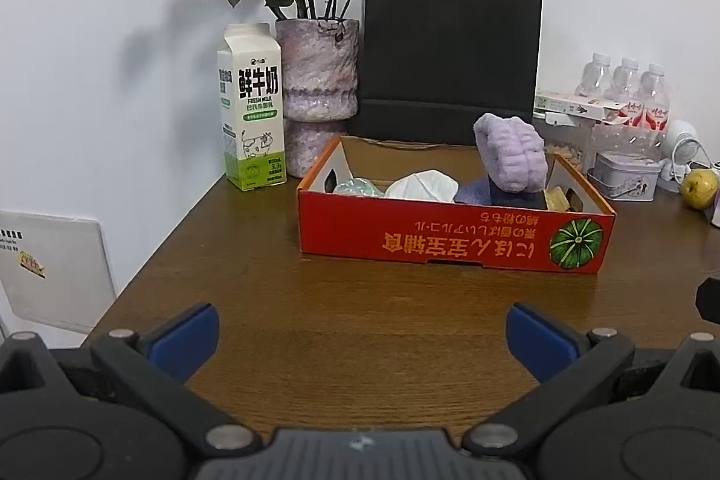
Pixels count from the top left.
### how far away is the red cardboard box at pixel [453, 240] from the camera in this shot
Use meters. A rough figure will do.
Its depth is about 0.44 m.

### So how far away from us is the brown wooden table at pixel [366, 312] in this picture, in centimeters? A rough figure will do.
It's about 38 cm away.

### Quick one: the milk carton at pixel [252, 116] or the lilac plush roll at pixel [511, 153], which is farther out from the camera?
The milk carton is deeper.

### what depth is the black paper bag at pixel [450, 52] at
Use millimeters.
I'd say 611 mm.

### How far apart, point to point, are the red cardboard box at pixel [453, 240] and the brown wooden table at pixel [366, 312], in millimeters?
Estimated: 120 mm.

